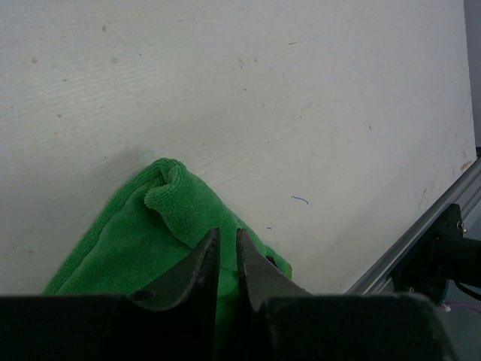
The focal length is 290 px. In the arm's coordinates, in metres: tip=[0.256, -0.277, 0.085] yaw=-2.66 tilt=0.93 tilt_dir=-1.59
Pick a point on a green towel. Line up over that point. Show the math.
Green towel: at (162, 212)
Where the gripper would land: (190, 216)
Offset right in the image ~ -0.017 m
Offset up in the image ~ 0.003 m
Image right, in the arm's axes = (cos(yaw), sin(yaw)) = (cos(-2.66), sin(-2.66)) = (-0.886, -0.463)
Image up, in the arm's axes = (-sin(yaw), cos(yaw)) = (0.463, -0.886)
Move = offset right * image right + offset up * image up = -0.017 * (-0.886, -0.463) + 0.003 * (0.463, -0.886) = (0.016, 0.005) m
Goal = tip + move = (0.256, -0.277) + (0.016, 0.005) = (0.272, -0.272) m
Length of the move = sqrt(0.016**2 + 0.005**2) = 0.017 m
Lined up already (within 0.02 m)? 0.017 < 0.02, so yes
